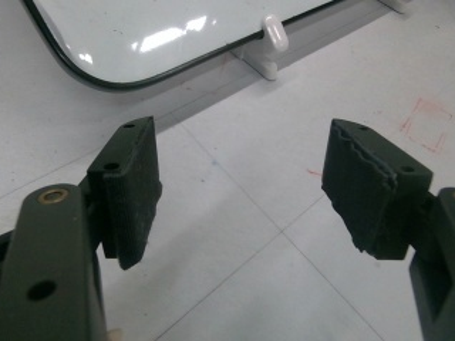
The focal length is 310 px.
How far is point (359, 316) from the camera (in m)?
0.134
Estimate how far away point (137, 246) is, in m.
0.086
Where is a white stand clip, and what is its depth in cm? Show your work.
Position in the image: (258, 53)
Edges: (252, 67), (285, 32)
Size in pixels = sqrt((285 - 252)^2 + (67 - 32)^2) = 48 px
Physical size ≈ 3.2 cm
Distance = focal length * physical size / size in pixels = 310 * 3.2 / 48 = 20.7 cm
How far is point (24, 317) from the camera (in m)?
0.048
